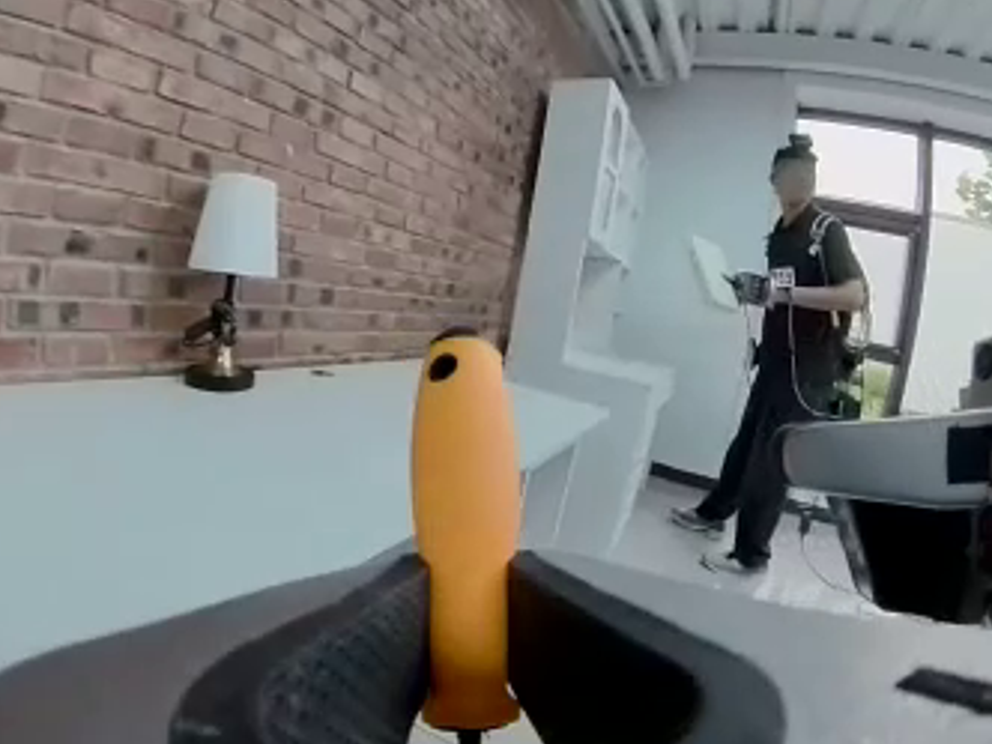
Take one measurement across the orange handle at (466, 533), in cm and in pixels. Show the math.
Physical size ≈ 2.5 cm
Opposite edges: (413, 533), (518, 533)
Size in pixels = 518 − 413 = 105 px
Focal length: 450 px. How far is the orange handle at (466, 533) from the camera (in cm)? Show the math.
Depth = focal length × physical size ÷ size in pixels = 450 × 2.5 ÷ 105 = 10.7 cm
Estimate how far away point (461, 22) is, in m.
1.309
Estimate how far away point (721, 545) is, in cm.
194.4
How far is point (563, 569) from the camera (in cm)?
9.3
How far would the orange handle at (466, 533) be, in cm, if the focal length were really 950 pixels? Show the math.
Depth = focal length × physical size ÷ size in pixels = 950 × 2.5 ÷ 105 = 22.6 cm
